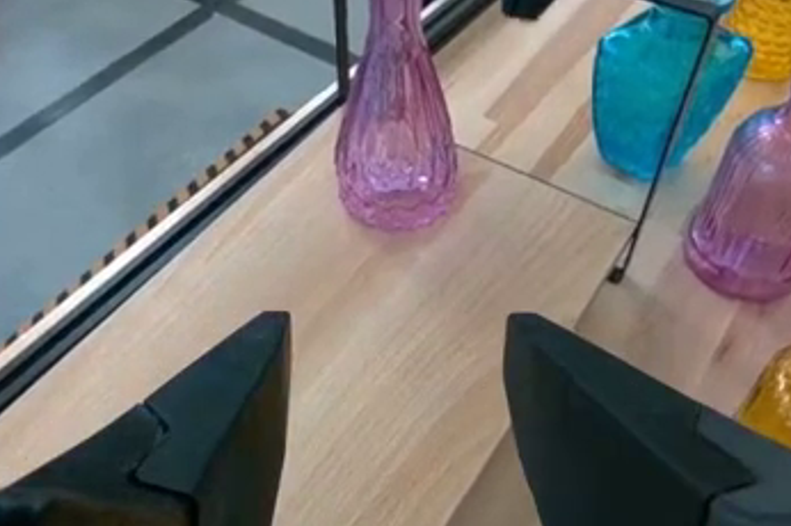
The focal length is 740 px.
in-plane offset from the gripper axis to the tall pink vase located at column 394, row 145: Right: 1.8 centimetres, then down: 4.7 centimetres.
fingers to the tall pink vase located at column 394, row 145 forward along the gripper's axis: 30.1 centimetres.
